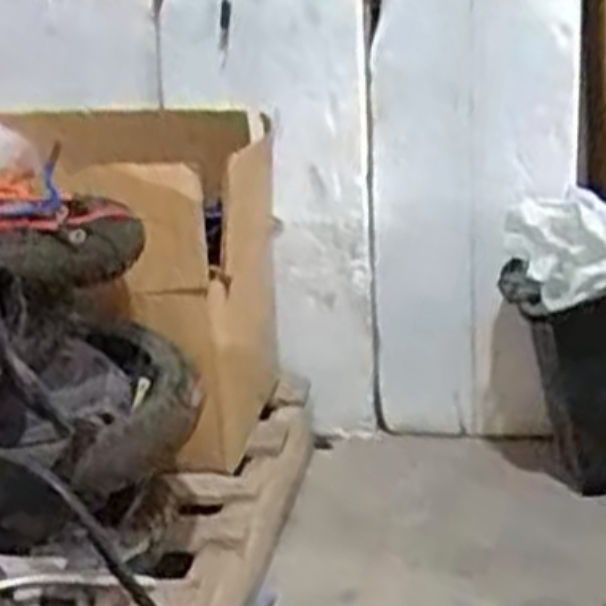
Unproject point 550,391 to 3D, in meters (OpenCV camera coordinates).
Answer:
(0.333, 0.119, 1.566)

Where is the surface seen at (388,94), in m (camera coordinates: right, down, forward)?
(0.115, -0.279, 1.590)

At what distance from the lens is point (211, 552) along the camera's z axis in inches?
50.34

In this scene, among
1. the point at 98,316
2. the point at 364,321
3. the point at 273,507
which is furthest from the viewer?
the point at 364,321

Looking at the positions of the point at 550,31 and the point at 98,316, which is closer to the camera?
the point at 98,316

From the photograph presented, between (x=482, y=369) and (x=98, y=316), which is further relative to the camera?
(x=482, y=369)

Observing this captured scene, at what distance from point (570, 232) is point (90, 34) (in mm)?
697

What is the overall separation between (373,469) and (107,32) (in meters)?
0.71

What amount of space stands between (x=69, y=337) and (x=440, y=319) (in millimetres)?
592

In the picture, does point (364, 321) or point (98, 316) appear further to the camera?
point (364, 321)

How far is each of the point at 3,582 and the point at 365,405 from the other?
0.83 meters

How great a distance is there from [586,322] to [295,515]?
455mm

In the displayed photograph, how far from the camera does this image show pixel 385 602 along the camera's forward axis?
139.6 centimetres

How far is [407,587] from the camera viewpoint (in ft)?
4.61

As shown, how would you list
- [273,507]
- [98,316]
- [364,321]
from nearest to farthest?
[98,316], [273,507], [364,321]

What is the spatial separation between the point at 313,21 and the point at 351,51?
65mm

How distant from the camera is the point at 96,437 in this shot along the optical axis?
3.719 feet

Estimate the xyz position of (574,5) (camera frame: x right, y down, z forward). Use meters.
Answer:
(0.355, -0.389, 1.530)

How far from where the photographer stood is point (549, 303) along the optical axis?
1454 millimetres

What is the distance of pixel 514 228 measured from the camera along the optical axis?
58.15 inches

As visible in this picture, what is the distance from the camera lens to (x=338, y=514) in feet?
5.10

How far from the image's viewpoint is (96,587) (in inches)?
39.15

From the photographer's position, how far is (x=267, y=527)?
1.47 metres
